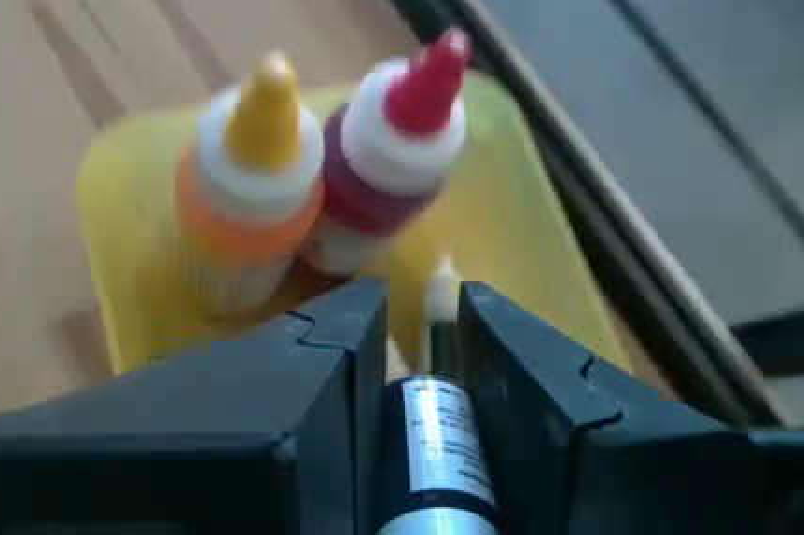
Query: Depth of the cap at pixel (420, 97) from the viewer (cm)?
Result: 12.8 cm
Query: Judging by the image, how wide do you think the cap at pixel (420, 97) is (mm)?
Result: 12 mm
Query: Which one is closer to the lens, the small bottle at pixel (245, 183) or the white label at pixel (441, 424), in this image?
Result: the white label
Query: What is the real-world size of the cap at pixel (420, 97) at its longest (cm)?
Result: 2.4 cm
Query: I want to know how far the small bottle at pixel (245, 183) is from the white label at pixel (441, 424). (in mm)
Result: 61 mm
